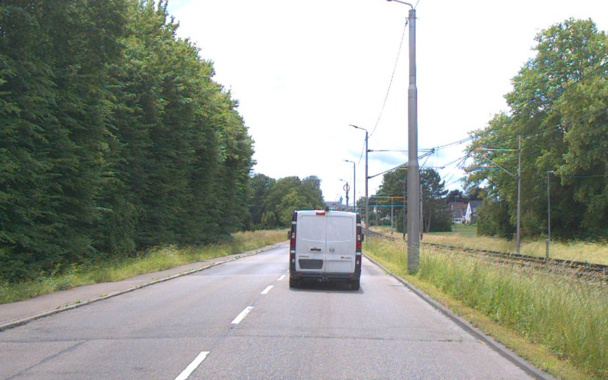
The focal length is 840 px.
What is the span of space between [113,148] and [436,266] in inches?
703

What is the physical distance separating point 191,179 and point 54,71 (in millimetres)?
26946

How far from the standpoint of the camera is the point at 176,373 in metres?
9.01

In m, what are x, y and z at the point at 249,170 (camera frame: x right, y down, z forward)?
(-4.79, -1.65, 74.70)

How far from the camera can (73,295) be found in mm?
21055

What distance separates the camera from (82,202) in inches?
1235

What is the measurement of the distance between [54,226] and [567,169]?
1747 inches

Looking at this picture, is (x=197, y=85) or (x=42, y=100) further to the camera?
(x=197, y=85)

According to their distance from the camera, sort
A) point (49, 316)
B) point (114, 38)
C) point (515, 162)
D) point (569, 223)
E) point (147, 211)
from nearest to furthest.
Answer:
point (49, 316), point (114, 38), point (147, 211), point (515, 162), point (569, 223)

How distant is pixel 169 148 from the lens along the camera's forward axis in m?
45.4

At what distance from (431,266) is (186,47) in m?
25.9

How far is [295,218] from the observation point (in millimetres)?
20625

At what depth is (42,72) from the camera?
25570mm

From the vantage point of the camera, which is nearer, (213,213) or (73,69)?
(73,69)

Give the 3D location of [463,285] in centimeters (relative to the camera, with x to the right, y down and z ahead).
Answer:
(338, 193, 1758)

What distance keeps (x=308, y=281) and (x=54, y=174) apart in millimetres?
10517

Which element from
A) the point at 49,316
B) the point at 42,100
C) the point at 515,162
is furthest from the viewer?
the point at 515,162

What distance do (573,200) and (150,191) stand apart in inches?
1563

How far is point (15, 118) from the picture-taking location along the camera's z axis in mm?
24602

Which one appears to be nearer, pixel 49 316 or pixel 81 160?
pixel 49 316

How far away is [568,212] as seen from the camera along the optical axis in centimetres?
6881

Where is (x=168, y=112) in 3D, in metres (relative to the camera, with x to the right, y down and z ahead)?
(-6.98, -3.79, 43.81)

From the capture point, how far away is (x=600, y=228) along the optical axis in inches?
2464
